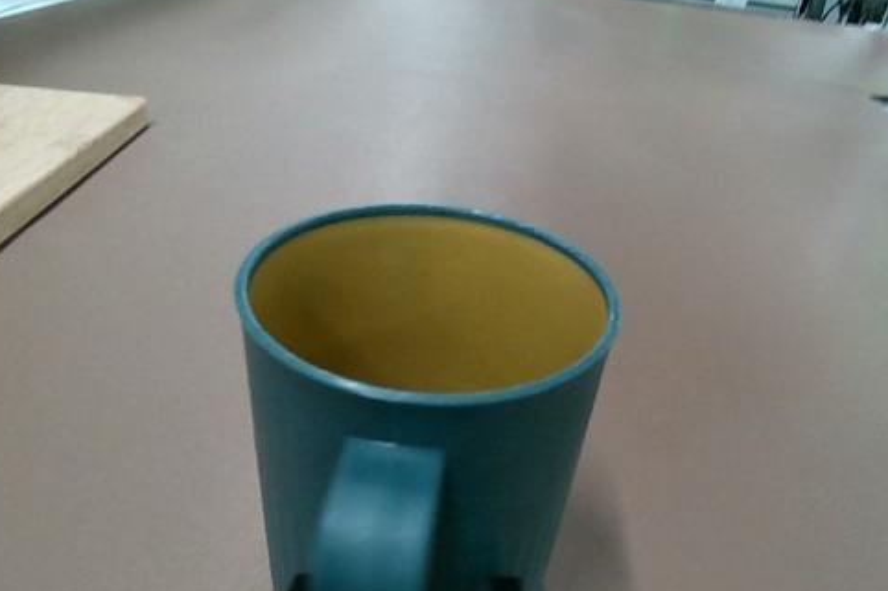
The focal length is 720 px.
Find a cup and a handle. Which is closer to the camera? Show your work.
Cup: pixel (428, 343), depth ≈ 18.9 cm
Handle: pixel (378, 523), depth ≈ 11.2 cm
Depths: 11.2 < 18.9
Answer: handle
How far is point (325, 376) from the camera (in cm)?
12.5
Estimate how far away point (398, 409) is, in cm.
12.2
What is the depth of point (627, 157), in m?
0.520
